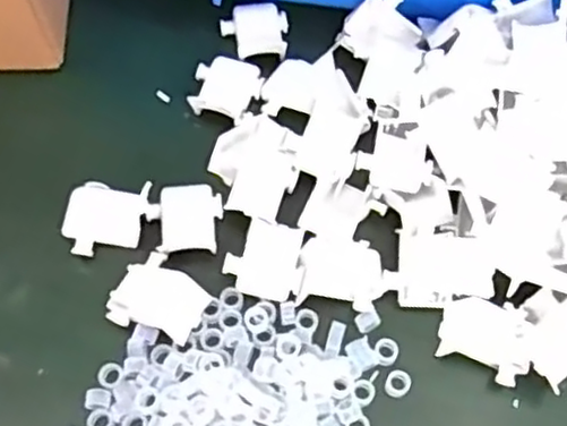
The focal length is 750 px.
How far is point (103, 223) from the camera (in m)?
0.288
